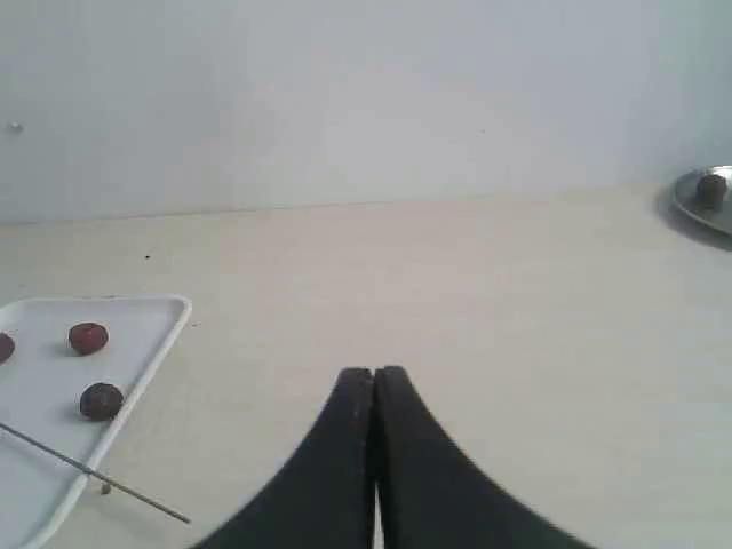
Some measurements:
Q: lateral offset of the metal skewer from the end effector's fingertips. Answer in a sentence.
Measured left/right from the fingertips, the metal skewer sits 181 millimetres to the left.
Q: lateral offset of the tray seen at (44, 378) from the end effector's fingertips. Answer in a sentence.
Measured left/right from the fingertips, the tray seen at (44, 378) sits 244 millimetres to the left.
Project the fingertip-to-tray seen at (44, 378) vector onto the approach axis: how long is it? Answer in a sentence.
To be level with the tray seen at (44, 378), the gripper must still advance 278 millimetres.
Quick one: depth of the metal skewer? Answer in a sentence.
The camera sees the metal skewer at a depth of 356 millimetres.
What's the image-vertical offset of the metal skewer from the gripper's line in the wrist camera? Answer in a sentence.
In the end effector frame, the vertical misalignment between the approach axis and the metal skewer is 174 millimetres down.
